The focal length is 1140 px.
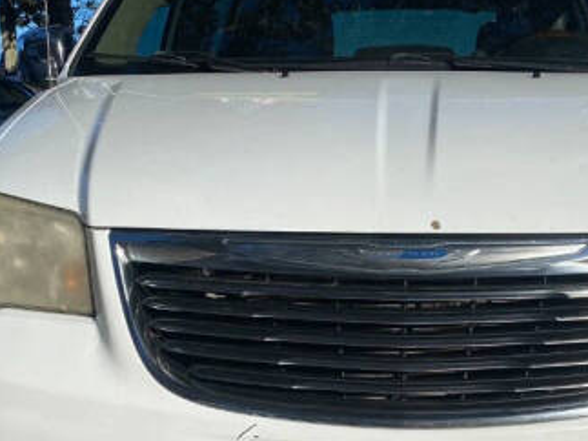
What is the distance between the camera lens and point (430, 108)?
252 cm

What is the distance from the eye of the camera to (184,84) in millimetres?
2981

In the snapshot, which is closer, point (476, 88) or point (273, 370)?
point (273, 370)

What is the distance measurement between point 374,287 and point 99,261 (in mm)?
520

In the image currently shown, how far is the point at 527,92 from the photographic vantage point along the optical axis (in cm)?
273

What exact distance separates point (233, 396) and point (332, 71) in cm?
121

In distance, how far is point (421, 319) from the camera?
200 centimetres

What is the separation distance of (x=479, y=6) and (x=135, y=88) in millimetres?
1146

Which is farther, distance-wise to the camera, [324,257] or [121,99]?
[121,99]

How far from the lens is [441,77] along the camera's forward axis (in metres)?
2.92

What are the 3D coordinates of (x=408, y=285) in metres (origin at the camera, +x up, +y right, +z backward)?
(-0.11, 0.20, -2.01)

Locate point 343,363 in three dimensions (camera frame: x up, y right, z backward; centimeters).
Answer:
(-26, 9, -202)

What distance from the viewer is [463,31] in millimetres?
3439

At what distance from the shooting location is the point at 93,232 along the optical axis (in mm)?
2161

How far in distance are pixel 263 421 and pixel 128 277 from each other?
0.37m

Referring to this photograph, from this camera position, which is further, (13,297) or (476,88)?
(476,88)

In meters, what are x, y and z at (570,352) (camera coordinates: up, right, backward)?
(-0.24, 0.50, -2.00)

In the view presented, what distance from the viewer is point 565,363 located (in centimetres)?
200

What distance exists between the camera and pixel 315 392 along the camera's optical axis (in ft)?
6.68

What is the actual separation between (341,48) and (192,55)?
0.43 meters

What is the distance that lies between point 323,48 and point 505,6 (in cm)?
61
